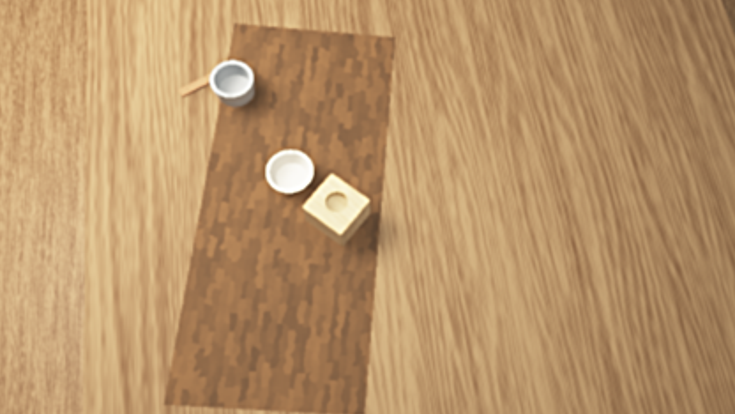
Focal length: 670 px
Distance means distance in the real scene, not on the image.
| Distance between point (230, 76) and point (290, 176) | 21 cm |
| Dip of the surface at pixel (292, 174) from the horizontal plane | 1° |
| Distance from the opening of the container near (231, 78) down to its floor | 3 cm |
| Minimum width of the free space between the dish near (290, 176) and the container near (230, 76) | 12 cm |
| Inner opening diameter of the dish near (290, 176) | 7 cm |
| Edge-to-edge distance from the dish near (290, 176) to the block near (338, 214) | 3 cm |
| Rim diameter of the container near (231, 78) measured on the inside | 6 cm |
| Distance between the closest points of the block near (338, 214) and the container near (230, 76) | 21 cm |
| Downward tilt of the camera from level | 67° |
